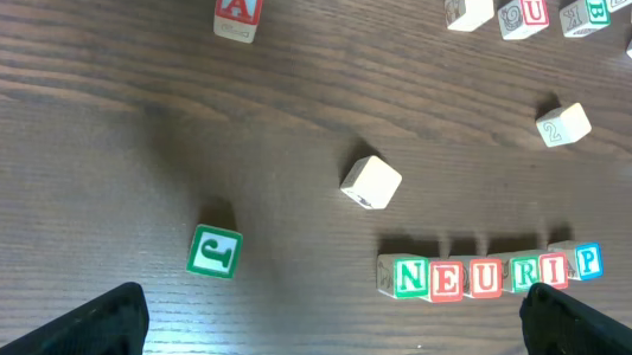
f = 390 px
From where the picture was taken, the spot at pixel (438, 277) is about 11.5 in away.
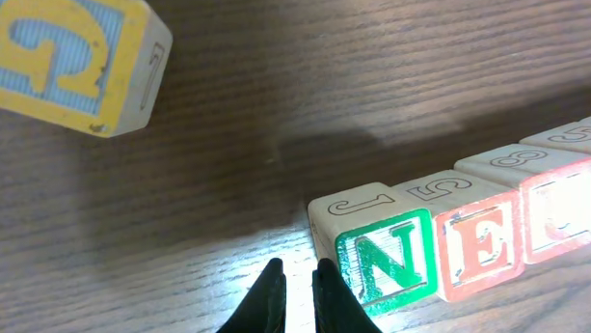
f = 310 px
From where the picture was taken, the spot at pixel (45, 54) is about 2.4 in away.
